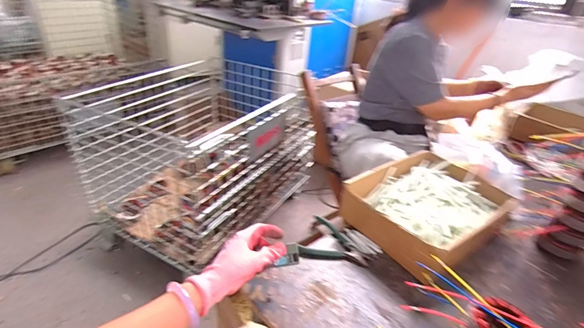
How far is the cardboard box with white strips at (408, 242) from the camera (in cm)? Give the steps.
Edges: (376, 167), (477, 249)
Real size: about 29.2 cm
Apparent size = sqrt((477 - 376)^2 + (249 - 167)^2) = 130 px
Focal length: about 340 px
Depth = focal length * real size / apparent size = 340 * 29.2 / 130 = 76.4 cm
